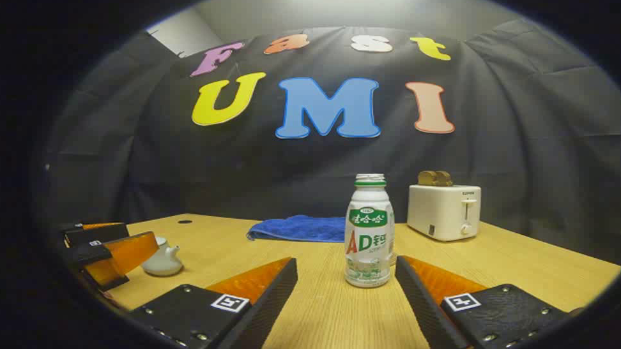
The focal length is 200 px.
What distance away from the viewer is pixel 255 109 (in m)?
0.656

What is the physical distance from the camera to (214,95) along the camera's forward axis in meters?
0.635

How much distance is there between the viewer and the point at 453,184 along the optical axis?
55.4 cm

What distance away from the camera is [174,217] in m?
0.614

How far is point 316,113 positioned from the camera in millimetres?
628

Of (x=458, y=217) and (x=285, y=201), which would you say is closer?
(x=458, y=217)

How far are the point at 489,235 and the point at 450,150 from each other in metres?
0.370

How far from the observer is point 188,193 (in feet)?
2.063

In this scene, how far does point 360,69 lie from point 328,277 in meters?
0.749

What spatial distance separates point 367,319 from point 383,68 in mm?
829

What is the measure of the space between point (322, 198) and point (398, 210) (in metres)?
0.260

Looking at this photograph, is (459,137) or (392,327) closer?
(392,327)

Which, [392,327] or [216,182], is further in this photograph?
[216,182]

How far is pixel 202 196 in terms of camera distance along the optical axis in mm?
656

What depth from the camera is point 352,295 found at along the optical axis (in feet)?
0.653

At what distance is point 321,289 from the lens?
219 mm

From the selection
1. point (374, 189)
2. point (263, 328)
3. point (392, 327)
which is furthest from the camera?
point (374, 189)

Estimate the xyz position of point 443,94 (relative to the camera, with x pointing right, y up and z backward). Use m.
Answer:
(0.500, 0.389, -0.556)

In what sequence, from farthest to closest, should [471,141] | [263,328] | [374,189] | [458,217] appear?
[471,141]
[458,217]
[374,189]
[263,328]

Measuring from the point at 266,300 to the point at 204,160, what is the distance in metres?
0.702

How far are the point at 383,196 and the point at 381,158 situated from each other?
1.371ft

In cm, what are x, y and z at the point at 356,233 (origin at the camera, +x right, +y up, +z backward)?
(5.5, -8.0, -22.1)

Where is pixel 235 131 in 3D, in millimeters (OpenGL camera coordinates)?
(-284, 191, -668)
